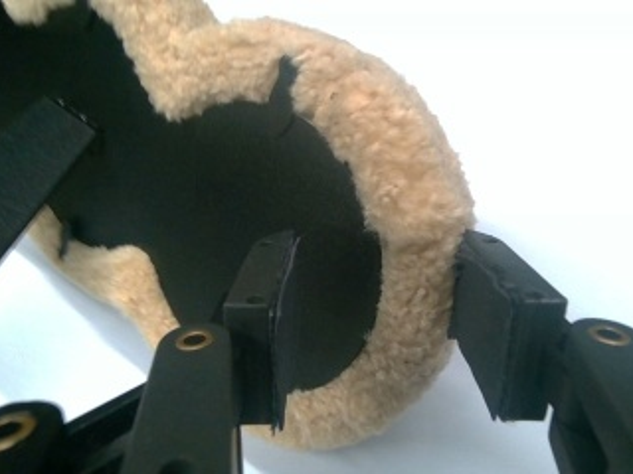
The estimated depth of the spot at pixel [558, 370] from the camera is 66 millimetres.
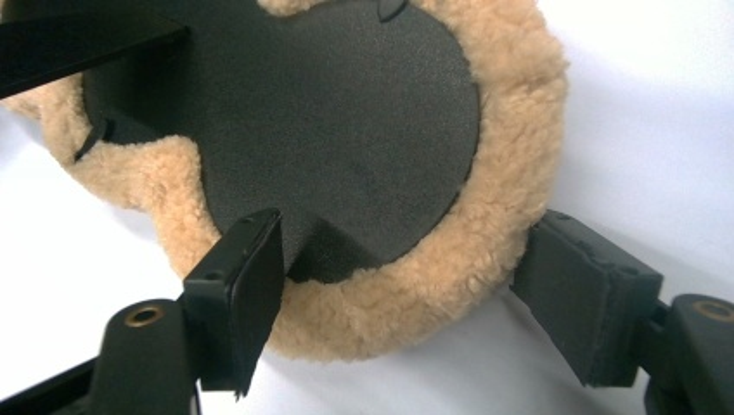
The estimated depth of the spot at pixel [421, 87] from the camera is 93 millimetres.
